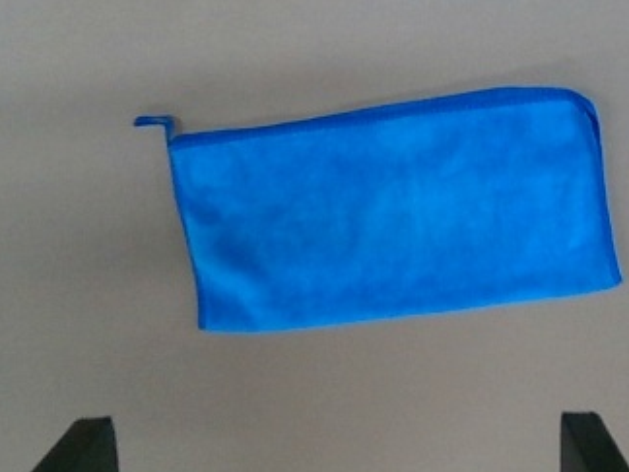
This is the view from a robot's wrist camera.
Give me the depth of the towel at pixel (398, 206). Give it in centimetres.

52 centimetres.

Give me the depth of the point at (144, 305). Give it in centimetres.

57 centimetres.

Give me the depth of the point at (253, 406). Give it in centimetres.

58 centimetres.

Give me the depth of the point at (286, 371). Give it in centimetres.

57 centimetres.

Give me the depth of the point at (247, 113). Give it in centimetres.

51 centimetres.

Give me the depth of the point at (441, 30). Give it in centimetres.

48 centimetres.

